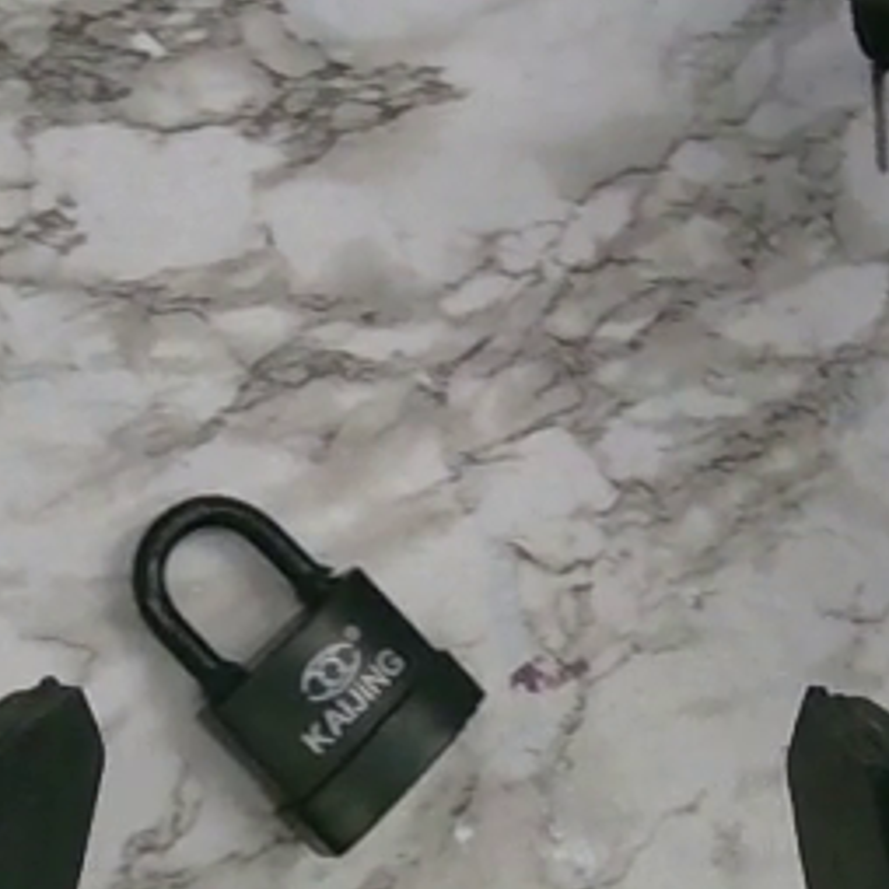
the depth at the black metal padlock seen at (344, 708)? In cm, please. 32.9 cm
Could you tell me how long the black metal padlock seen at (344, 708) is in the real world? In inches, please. 3.5 in
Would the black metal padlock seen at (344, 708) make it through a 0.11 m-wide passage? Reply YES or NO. YES
